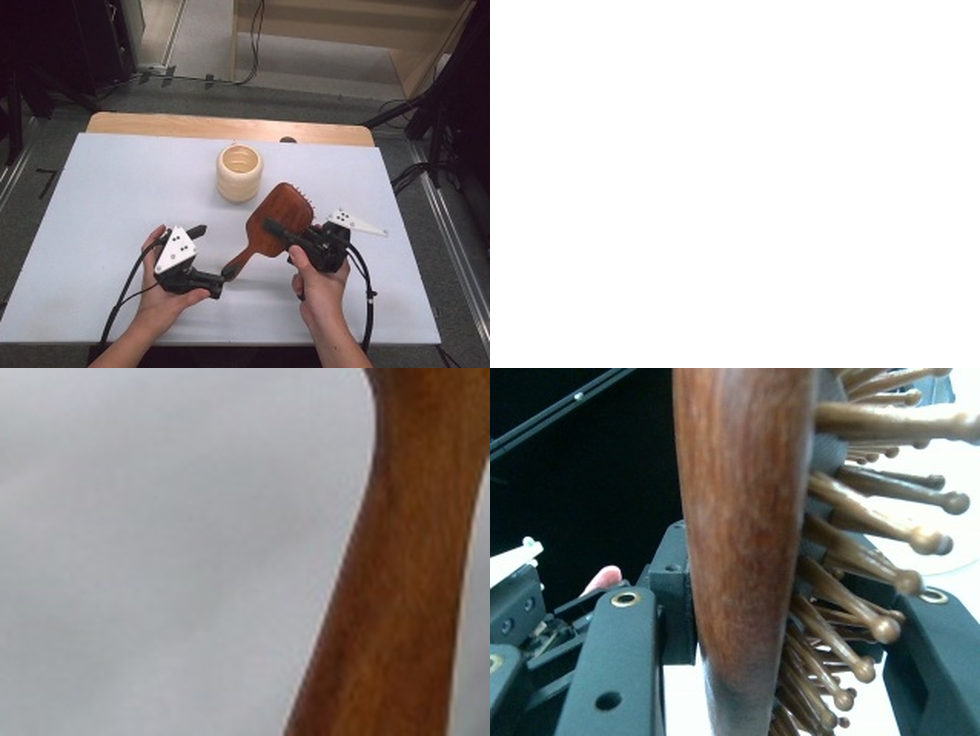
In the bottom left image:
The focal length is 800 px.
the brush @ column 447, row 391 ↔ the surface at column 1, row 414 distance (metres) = 0.24
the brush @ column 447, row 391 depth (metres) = 0.09
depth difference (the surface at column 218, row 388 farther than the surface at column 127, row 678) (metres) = 0.13
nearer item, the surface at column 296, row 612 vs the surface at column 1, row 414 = surface at column 296, row 612
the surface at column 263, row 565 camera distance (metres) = 0.26
